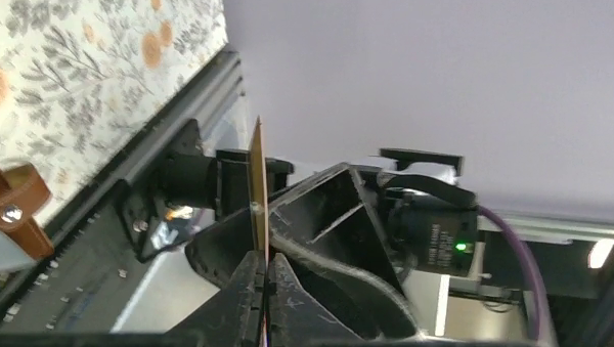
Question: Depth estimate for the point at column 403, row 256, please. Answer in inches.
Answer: 12.4 inches

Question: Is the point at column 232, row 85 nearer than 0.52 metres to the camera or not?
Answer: nope

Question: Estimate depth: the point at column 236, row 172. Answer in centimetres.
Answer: 46.5 centimetres

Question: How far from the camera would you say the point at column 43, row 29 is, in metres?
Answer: 0.329 metres

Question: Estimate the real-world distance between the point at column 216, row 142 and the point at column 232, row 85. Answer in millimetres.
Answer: 114 millimetres

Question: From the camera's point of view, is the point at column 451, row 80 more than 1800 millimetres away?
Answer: nope

